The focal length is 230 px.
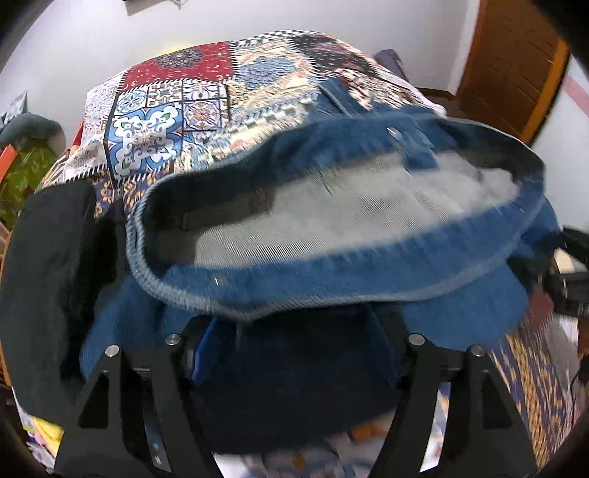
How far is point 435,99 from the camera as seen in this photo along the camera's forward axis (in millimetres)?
1354

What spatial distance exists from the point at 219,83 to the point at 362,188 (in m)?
0.361

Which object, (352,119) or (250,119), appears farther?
(250,119)

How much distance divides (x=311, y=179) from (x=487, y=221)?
15.1 cm

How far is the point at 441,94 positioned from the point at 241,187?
2202mm

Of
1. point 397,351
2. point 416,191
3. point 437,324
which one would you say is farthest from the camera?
point 416,191

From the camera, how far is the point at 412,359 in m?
0.064

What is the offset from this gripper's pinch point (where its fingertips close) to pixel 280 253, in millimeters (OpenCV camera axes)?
(-8, -25, 3)

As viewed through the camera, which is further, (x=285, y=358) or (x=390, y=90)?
(x=390, y=90)

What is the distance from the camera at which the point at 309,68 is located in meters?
0.315

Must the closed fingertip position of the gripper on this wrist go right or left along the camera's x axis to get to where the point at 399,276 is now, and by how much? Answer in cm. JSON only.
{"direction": "right", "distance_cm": 5.9}

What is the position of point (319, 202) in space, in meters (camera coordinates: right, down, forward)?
(0.017, -0.024, 0.150)

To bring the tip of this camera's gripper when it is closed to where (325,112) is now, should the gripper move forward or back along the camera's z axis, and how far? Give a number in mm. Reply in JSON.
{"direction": "forward", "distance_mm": 56}

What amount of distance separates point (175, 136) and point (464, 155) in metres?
0.394

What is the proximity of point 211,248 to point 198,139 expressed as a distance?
0.261 m

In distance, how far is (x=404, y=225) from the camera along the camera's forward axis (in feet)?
0.453

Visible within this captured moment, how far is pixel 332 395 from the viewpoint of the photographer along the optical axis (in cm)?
9.7

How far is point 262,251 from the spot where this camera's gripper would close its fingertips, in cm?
3.3

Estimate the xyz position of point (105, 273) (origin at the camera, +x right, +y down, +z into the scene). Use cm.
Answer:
(-18.9, 3.6, 16.5)

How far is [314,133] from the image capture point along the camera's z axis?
0.500 ft

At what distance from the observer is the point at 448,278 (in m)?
0.115

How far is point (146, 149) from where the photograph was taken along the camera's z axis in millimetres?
274

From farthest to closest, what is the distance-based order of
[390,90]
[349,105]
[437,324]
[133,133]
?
[390,90], [133,133], [349,105], [437,324]

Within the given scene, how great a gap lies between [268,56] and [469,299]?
522 millimetres

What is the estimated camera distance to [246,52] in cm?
37.8

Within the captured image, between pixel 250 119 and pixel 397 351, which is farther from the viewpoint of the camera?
pixel 250 119

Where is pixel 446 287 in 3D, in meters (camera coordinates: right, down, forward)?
(0.092, 0.030, 0.112)
